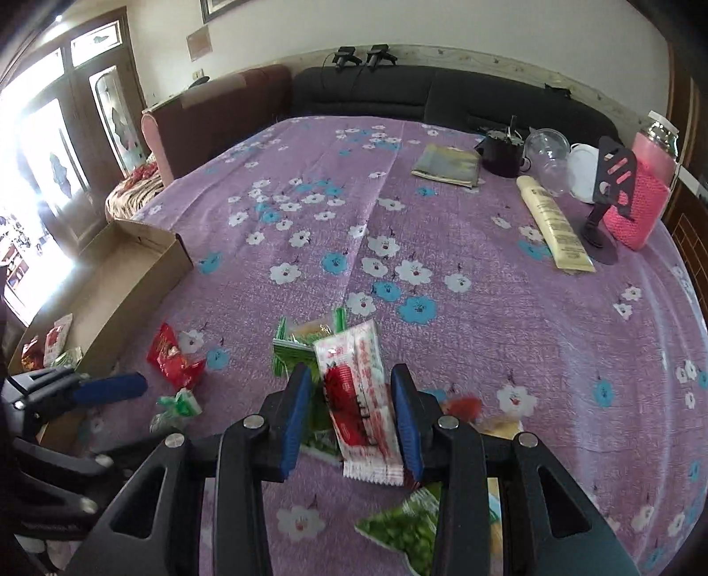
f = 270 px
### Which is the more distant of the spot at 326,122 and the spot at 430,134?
spot at 326,122

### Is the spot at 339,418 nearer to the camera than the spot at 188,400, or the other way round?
spot at 339,418

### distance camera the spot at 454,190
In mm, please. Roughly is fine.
276

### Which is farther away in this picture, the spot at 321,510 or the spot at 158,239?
spot at 158,239

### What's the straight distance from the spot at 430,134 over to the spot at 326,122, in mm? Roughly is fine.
225

